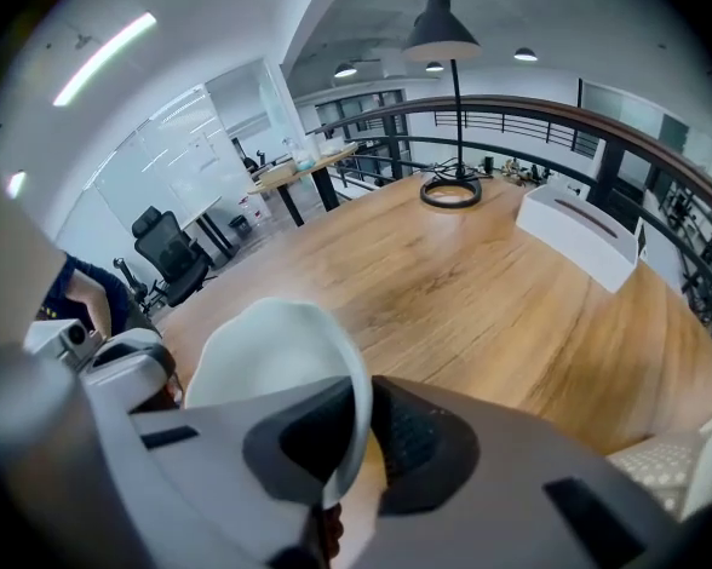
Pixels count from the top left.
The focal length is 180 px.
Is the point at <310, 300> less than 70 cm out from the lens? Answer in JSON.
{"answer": true}
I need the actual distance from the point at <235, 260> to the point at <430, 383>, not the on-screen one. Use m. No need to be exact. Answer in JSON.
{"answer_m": 2.68}
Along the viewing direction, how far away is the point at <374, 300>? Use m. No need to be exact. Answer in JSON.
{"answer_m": 0.24}
